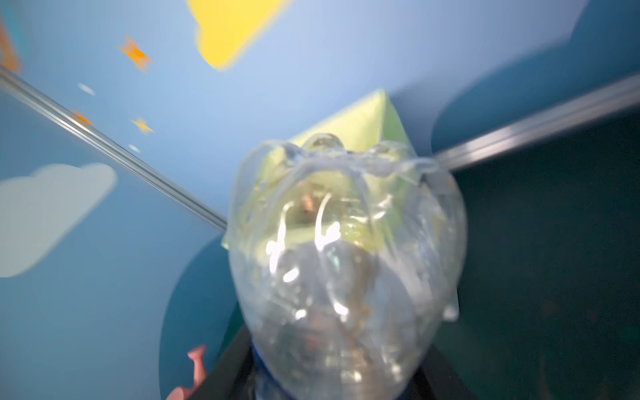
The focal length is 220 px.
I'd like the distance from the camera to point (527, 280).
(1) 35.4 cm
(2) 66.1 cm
(1) 35.4 cm

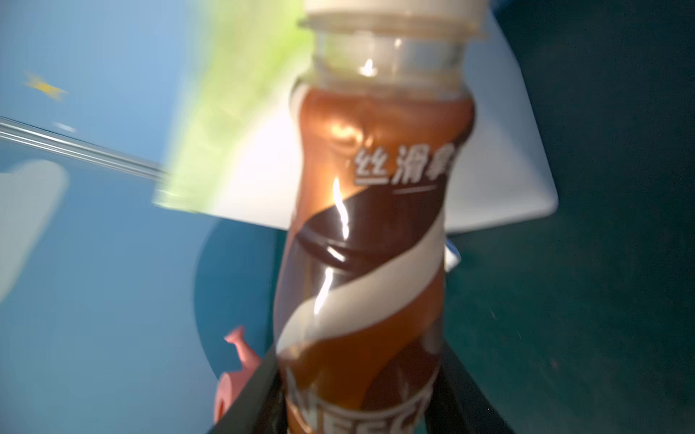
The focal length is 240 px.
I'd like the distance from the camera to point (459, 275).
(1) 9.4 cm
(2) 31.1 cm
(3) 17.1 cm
(2) 31.1 cm

